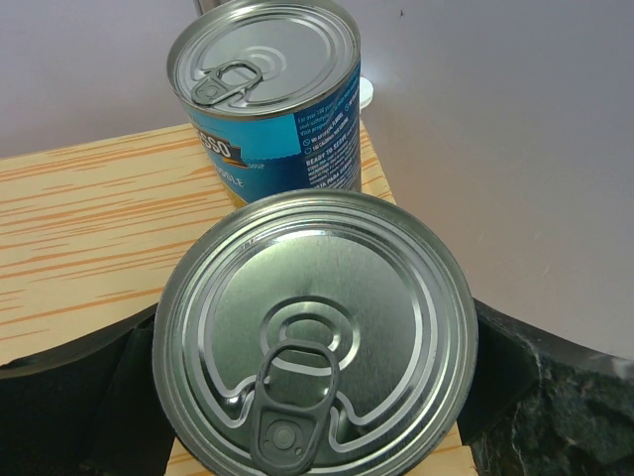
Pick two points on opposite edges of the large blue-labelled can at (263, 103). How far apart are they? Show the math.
Real size ≈ 7.8 cm
Endpoints: (182, 103), (358, 103)
Apparent size = 358 − 182 = 176 px
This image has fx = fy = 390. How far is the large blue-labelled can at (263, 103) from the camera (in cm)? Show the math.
Depth = focal length × real size / apparent size = 390 × 7.8 / 176 = 17.3 cm
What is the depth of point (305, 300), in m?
0.089
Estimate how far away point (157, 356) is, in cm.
8.7
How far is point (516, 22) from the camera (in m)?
0.190
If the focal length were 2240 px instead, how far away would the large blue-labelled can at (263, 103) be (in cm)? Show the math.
Depth = focal length × real size / apparent size = 2240 × 7.8 / 176 = 99.3 cm
